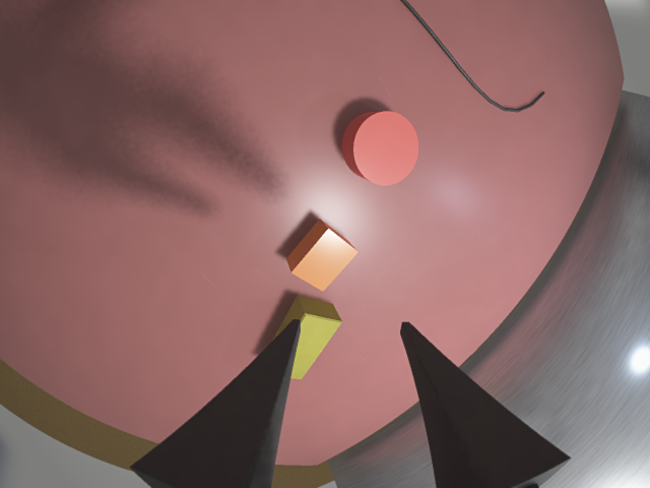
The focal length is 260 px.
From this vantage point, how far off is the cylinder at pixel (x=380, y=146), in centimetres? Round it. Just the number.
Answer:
18
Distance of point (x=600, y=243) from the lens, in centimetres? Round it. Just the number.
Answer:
36
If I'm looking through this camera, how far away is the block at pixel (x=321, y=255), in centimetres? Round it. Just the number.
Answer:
20
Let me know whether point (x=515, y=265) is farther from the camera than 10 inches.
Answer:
Yes
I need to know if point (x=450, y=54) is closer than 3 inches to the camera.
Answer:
No
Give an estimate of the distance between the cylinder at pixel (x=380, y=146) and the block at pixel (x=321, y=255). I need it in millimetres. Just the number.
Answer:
94
